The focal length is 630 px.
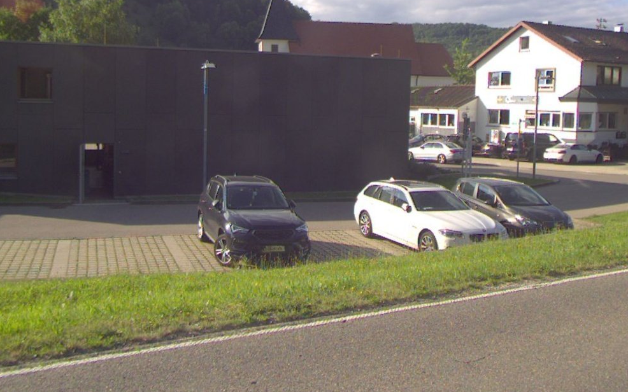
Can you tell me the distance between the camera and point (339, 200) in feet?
73.8

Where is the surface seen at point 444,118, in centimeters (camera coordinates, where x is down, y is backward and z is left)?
(-653, -5522, -1138)

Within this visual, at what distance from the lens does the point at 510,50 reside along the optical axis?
50962mm

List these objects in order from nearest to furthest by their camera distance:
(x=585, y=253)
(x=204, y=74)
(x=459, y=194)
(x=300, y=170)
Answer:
1. (x=585, y=253)
2. (x=459, y=194)
3. (x=204, y=74)
4. (x=300, y=170)

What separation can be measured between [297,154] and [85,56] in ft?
30.8

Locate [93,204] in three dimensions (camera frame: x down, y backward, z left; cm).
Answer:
(27, -1987, 708)

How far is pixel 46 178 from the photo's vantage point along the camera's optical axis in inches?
916

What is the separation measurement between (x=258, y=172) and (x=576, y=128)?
1131 inches

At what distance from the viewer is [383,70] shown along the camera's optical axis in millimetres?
27502

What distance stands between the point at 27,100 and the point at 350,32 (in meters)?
60.3

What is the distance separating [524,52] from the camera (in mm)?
49823

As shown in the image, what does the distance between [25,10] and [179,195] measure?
172 feet

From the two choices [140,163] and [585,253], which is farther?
[140,163]

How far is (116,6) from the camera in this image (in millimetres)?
61050

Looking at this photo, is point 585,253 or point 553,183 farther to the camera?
point 553,183

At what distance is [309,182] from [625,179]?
13583mm

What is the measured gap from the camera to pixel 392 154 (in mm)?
28257

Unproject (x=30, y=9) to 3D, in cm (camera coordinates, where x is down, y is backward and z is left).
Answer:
(-1938, -6488, 3079)

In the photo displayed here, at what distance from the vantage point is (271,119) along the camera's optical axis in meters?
26.1

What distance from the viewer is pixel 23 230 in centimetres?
1506

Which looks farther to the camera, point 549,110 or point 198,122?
point 549,110

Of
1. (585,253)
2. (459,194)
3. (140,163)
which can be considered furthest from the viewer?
(140,163)

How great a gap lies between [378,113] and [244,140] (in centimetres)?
614
